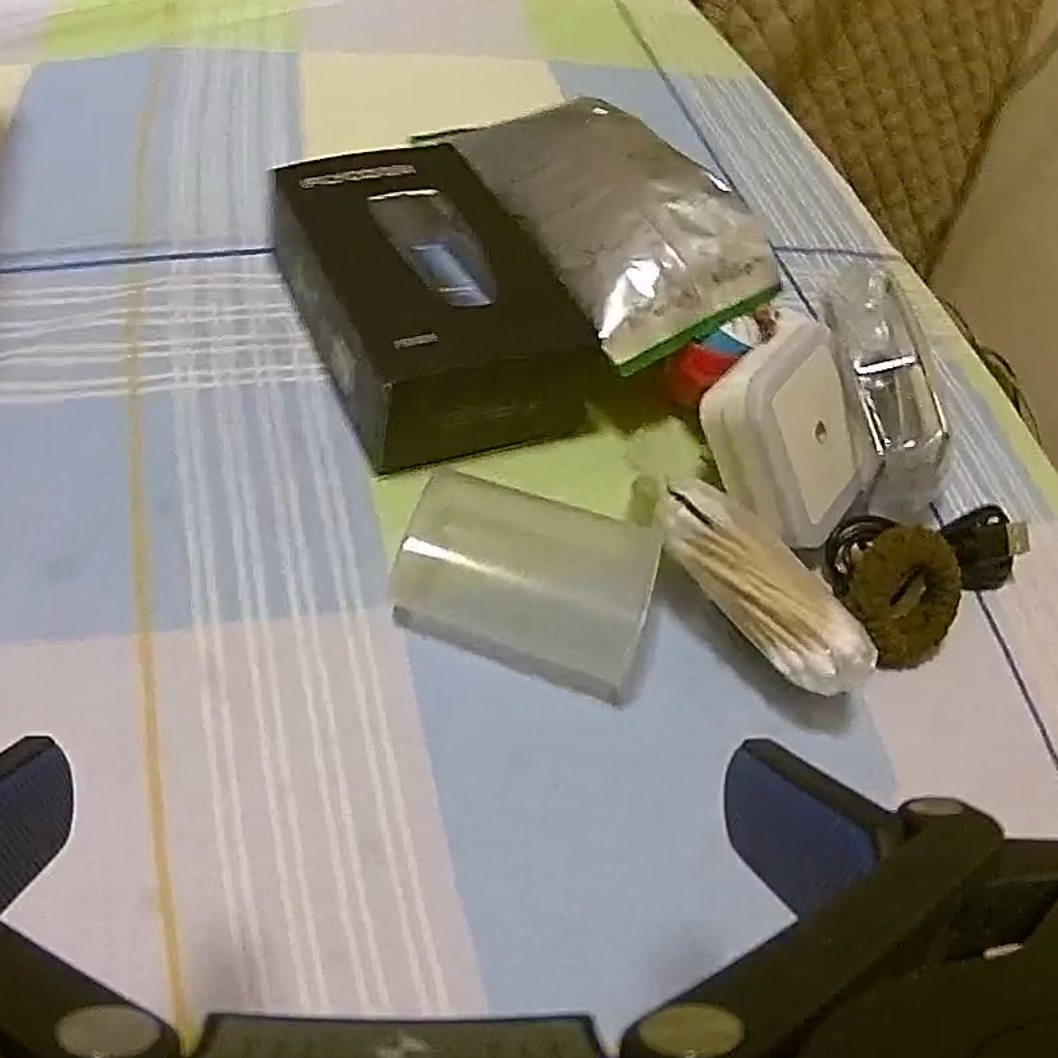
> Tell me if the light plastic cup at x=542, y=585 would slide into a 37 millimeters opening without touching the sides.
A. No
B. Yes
A.
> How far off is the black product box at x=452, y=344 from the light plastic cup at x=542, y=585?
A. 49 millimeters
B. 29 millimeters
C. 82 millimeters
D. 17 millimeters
C.
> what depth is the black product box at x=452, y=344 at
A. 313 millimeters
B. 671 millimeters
A.
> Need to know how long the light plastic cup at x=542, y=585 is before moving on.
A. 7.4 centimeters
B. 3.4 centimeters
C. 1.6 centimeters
A.
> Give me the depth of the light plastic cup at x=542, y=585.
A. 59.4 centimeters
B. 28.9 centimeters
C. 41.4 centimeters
B.
